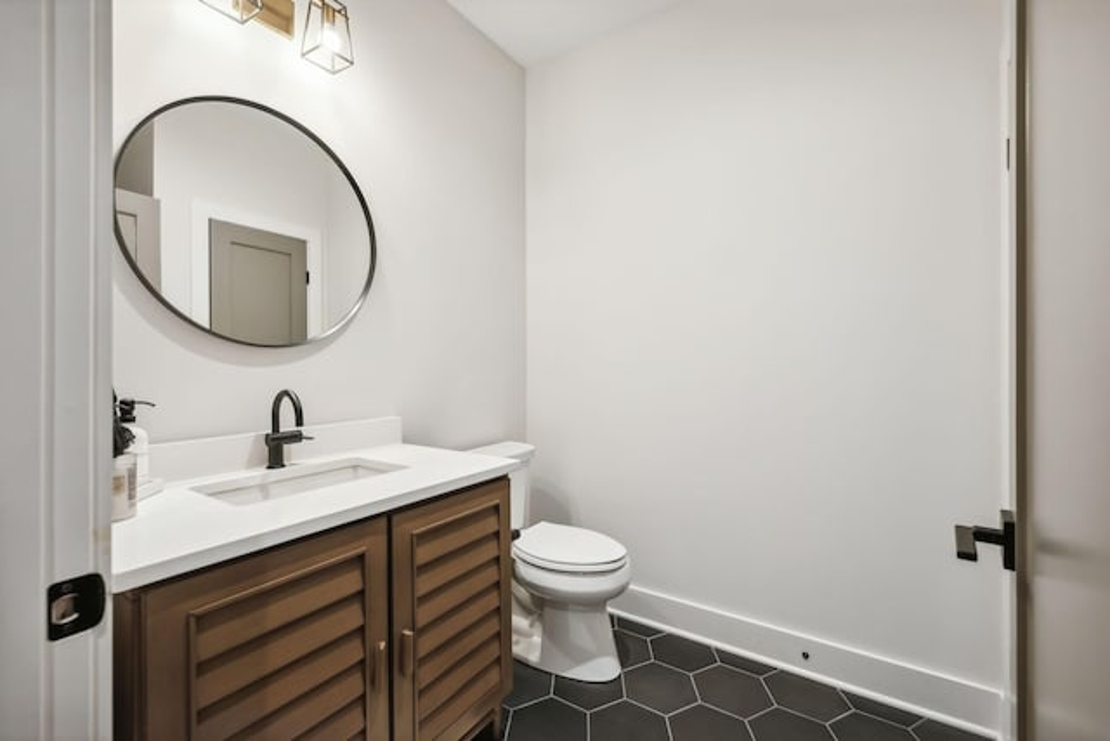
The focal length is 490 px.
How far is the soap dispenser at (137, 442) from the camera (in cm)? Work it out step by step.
Endpoints: (135, 398), (141, 499)
Actual size ≈ 22.3 cm
Size in pixels = √((141 - 135)² + (499 - 398)²) = 101 px
Depth = focal length · actual size / size in pixels = 490 · 22.3 / 101 = 108.2 cm
